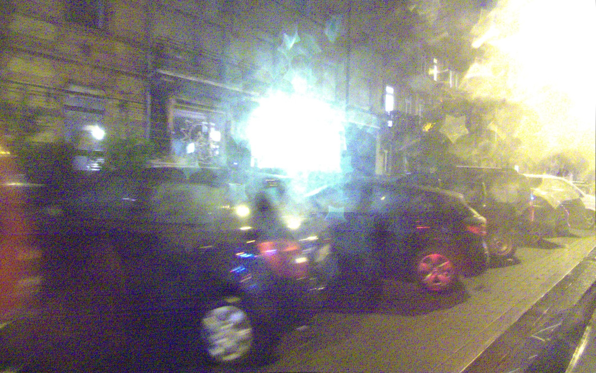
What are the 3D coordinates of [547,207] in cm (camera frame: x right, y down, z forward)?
(645, 61, 785)

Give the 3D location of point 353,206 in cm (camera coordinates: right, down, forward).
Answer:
(89, 34, 461)

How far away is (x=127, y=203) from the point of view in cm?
277

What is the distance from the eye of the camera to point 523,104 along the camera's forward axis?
126 ft

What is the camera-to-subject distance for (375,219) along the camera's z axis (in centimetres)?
448

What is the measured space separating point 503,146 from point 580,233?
24664mm

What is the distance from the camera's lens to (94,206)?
2.97 m

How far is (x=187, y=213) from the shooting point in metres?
2.58

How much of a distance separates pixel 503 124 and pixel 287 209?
38.9m

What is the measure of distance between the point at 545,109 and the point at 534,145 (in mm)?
6901

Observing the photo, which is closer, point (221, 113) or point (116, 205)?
point (116, 205)

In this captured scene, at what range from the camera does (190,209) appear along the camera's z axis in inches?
101

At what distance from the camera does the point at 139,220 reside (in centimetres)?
270

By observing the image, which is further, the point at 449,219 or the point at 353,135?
the point at 353,135

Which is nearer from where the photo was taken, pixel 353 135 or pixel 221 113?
pixel 221 113

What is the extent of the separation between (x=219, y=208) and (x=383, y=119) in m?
18.2

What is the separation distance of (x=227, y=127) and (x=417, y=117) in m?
12.9

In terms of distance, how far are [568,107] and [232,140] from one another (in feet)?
147

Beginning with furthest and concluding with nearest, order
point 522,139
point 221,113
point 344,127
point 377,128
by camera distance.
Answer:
1. point 522,139
2. point 377,128
3. point 344,127
4. point 221,113

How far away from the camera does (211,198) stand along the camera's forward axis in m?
2.53

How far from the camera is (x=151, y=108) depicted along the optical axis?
10434mm

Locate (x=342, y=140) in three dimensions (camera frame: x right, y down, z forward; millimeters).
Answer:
(2662, -2204, 16811)

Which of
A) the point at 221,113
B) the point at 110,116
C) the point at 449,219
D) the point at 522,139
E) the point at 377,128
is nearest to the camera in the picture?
the point at 449,219
